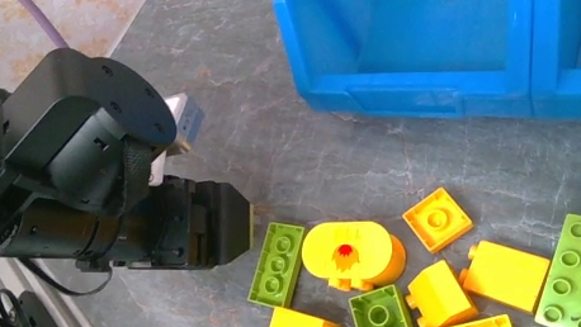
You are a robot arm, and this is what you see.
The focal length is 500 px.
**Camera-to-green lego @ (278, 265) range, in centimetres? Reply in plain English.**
The z-distance from the camera to the green lego @ (278, 265) is 38.4 centimetres.

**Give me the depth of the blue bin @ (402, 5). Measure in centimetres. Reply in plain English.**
From the viewpoint of this photo, the blue bin @ (402, 5) is 40.1 centimetres away.

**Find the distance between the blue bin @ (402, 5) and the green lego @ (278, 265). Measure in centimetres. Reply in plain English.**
A straight line from the blue bin @ (402, 5) to the green lego @ (278, 265) would be 23.4 centimetres long.

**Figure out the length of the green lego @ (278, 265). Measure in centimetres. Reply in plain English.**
At its longest, the green lego @ (278, 265) measures roughly 6.4 centimetres.

